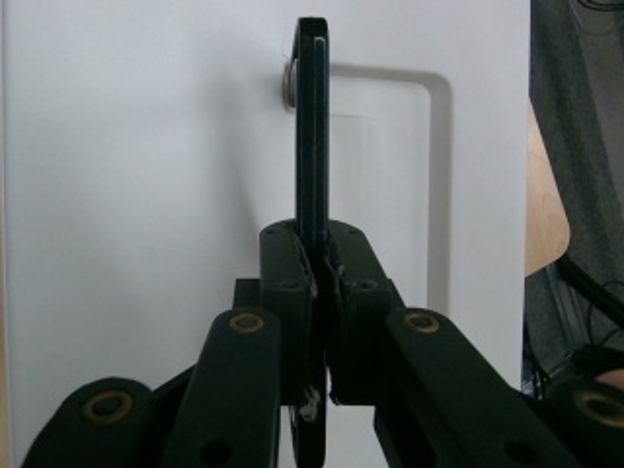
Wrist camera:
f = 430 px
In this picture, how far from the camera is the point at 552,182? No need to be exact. Approximately 0.4 m.
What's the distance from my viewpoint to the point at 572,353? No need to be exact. Approximately 1.3 m.
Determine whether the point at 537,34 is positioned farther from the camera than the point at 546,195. Yes.
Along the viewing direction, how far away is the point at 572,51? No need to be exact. Approximately 1.3 m.
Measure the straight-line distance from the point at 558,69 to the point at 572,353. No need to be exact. Approximately 0.8 m.
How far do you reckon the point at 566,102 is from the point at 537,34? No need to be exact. Approximately 0.2 m.
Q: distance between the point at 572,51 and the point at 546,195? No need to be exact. Approximately 1.2 m.
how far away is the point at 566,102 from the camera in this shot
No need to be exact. Approximately 1.3 m.
